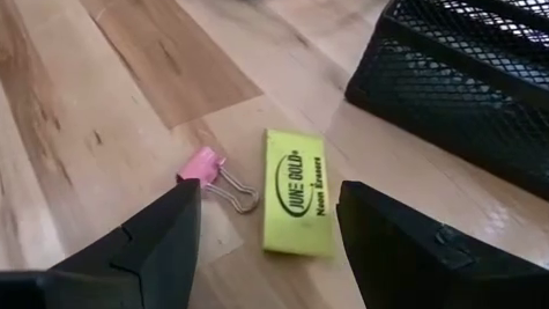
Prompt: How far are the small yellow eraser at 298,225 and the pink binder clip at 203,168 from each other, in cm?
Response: 3.5 centimeters

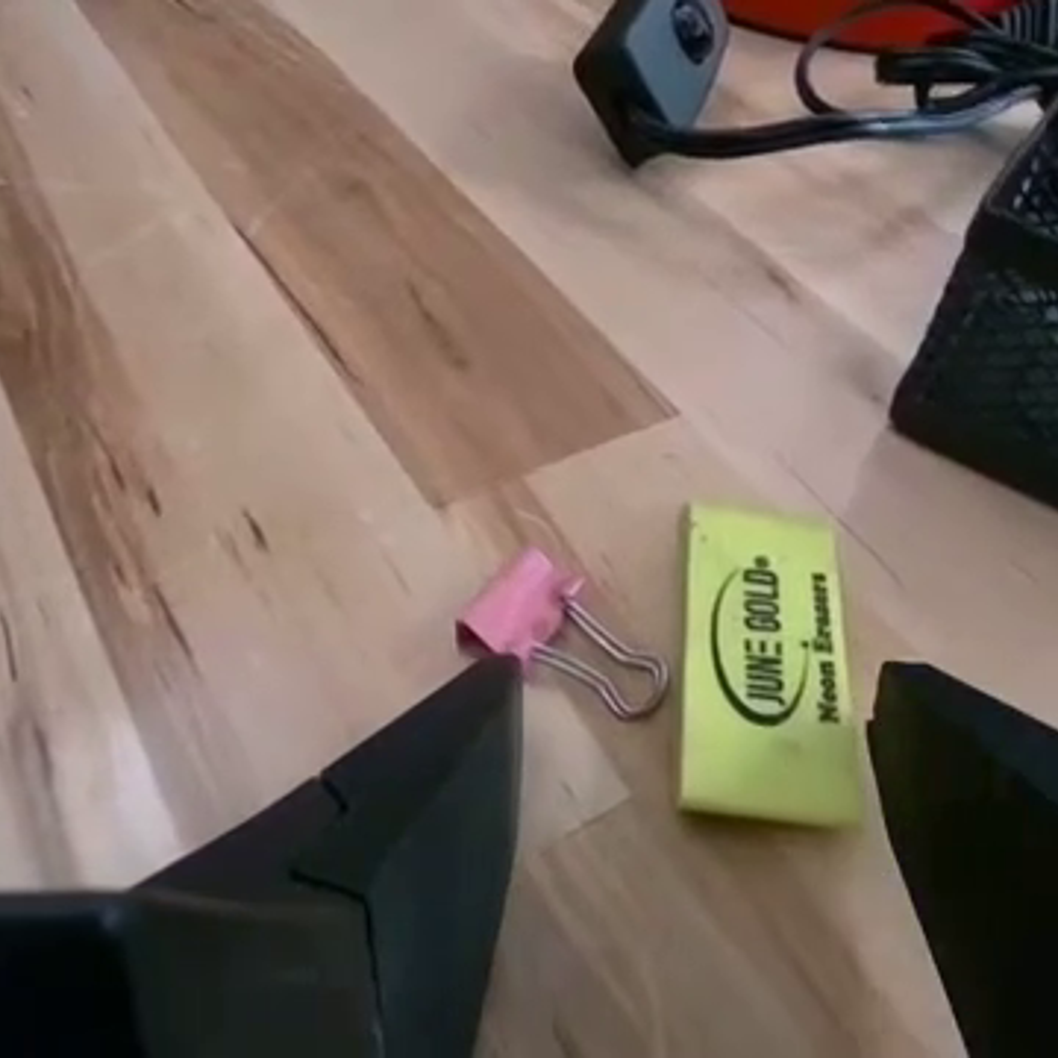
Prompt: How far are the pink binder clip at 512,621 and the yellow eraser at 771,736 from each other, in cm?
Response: 3.5 centimeters

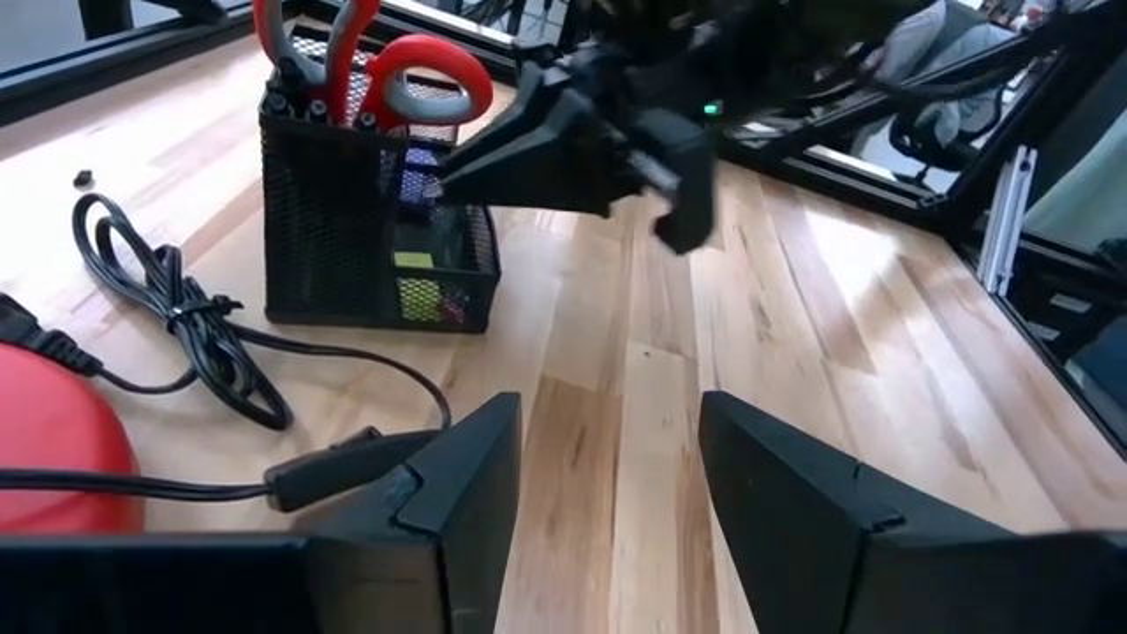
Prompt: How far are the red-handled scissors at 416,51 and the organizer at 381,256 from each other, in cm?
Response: 9.8 centimeters

